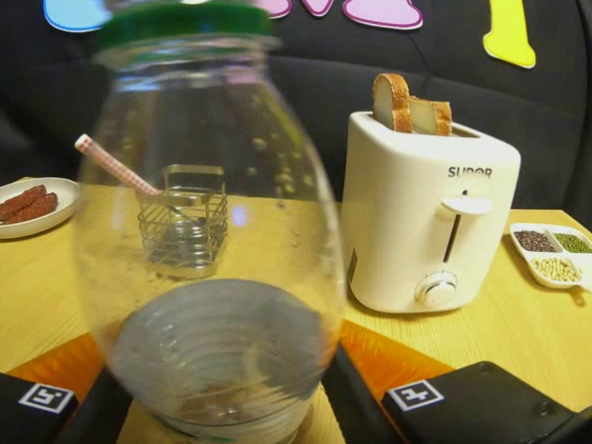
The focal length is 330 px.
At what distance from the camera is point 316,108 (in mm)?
511

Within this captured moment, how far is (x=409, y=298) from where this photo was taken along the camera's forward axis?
249 millimetres

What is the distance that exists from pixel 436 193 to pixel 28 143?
2.660ft

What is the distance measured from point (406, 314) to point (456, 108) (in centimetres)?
46.0

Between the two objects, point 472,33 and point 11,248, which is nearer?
point 11,248

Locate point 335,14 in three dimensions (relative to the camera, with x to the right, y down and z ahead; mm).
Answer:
(86, -386, 435)

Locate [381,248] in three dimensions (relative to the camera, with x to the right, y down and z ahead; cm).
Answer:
(6.5, 2.3, 24.0)

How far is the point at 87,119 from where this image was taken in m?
0.516

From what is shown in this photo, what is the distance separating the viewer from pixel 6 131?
52.3 cm

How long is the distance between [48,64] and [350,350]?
742mm

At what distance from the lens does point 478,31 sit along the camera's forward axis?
453mm

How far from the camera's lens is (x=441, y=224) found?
0.217m

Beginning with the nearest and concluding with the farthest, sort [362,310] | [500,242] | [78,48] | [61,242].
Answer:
[362,310] → [61,242] → [500,242] → [78,48]

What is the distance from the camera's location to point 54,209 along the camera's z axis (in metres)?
0.380

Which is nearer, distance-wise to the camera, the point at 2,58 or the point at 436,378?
the point at 436,378

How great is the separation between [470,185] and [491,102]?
0.478 meters

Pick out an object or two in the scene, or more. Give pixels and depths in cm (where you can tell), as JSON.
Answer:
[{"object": "wire basket", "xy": [185, 220]}, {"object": "toaster", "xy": [427, 213], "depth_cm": 21.4}]

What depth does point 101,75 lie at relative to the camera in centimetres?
46.9
